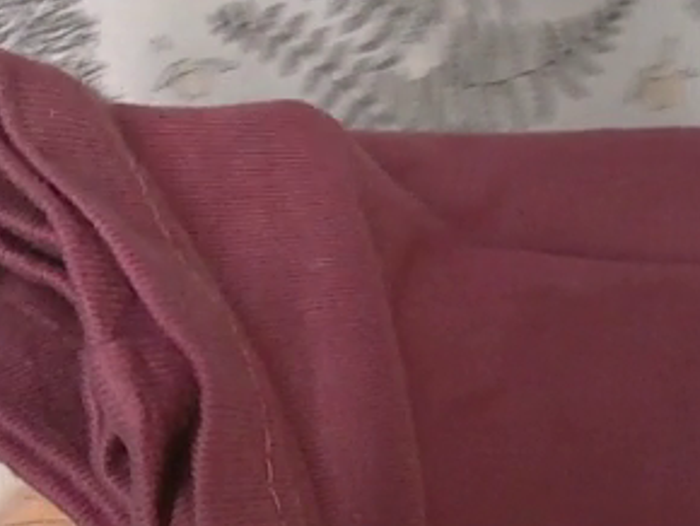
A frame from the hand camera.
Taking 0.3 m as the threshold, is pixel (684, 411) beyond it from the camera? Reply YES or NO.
NO.
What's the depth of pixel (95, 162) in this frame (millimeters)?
106 mm.
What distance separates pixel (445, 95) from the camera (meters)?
0.201 m.
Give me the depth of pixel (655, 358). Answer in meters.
0.199 m.
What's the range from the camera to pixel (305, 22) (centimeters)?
19.2 cm.
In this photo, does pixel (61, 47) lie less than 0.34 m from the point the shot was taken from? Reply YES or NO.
YES.
